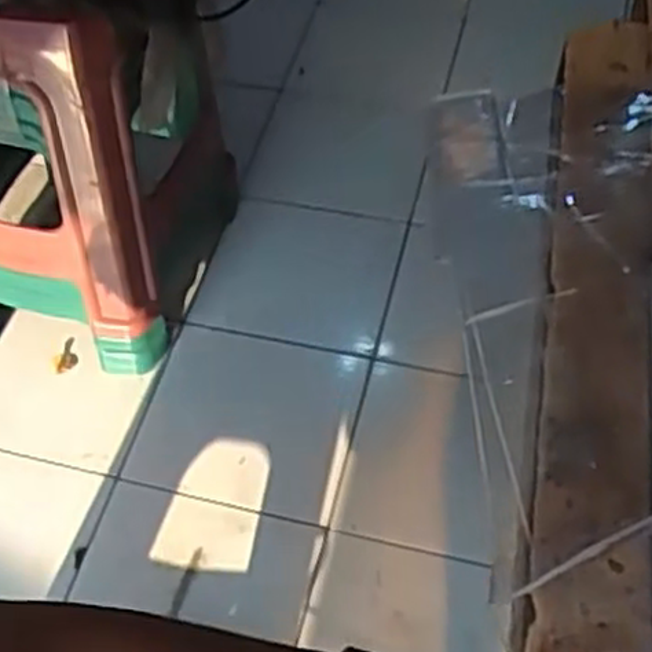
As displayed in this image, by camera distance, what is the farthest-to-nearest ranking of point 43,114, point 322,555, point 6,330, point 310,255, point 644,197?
point 310,255 > point 6,330 > point 322,555 > point 43,114 > point 644,197

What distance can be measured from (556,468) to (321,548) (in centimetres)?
99.1

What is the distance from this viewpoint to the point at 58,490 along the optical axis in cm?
130.1

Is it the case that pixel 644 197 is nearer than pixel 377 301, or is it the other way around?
pixel 644 197

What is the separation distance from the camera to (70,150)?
1.168 m

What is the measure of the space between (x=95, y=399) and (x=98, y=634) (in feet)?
3.306

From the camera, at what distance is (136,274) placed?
1321mm

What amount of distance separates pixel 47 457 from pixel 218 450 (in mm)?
241

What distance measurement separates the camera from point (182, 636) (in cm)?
44.1

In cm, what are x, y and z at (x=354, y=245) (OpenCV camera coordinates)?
(4.0, -12.7, 162.0)

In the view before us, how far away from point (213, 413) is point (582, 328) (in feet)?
3.526

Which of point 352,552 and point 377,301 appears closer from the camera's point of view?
point 352,552

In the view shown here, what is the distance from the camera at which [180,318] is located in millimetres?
1491

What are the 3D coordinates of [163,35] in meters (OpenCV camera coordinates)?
(-0.191, -0.333, 1.146)

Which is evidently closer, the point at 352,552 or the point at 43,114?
the point at 43,114

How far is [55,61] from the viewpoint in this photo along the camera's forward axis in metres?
1.089

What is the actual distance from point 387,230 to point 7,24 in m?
0.736

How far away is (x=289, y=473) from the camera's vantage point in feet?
4.360

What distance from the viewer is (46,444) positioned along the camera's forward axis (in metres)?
1.340

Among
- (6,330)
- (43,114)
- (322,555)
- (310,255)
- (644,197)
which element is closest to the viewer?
(644,197)

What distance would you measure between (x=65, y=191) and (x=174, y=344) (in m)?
0.331

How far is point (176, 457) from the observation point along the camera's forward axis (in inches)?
52.47

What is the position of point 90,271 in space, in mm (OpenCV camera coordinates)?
(-318, -73, 1299)
